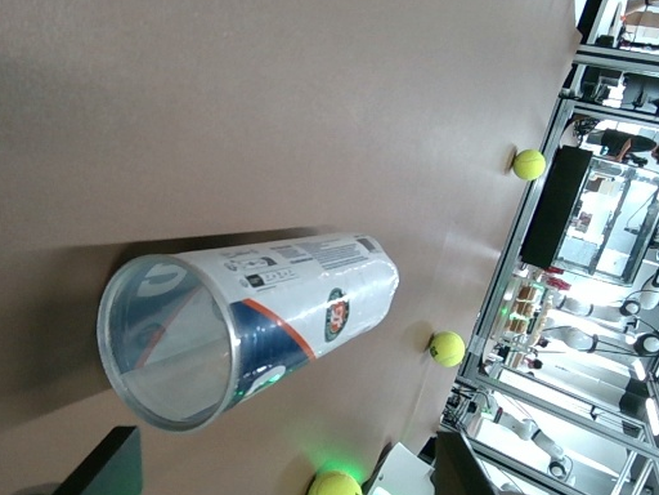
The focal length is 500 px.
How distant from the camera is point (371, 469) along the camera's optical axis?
0.864 m

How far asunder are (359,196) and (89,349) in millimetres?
270

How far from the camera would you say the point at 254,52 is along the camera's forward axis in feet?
0.844

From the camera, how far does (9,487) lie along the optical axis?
0.204 metres

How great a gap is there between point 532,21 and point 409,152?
477 millimetres

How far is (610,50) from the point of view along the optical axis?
140.7 centimetres

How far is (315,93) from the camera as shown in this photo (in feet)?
1.052

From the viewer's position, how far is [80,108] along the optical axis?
0.182 m

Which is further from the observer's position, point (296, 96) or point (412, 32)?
point (412, 32)

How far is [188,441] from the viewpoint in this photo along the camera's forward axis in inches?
12.45

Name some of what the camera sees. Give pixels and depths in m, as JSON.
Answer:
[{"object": "can", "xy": [279, 308], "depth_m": 0.231}]

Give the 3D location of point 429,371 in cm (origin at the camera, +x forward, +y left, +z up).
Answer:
(107.0, -21.5, -26.8)

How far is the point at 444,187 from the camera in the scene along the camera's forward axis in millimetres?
675

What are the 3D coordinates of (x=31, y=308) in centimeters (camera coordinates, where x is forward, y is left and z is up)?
(18.9, 11.5, -2.4)

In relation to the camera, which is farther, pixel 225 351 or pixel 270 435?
pixel 270 435

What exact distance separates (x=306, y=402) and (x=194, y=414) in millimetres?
283

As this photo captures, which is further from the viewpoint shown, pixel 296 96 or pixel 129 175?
pixel 296 96

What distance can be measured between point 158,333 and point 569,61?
1.497 m
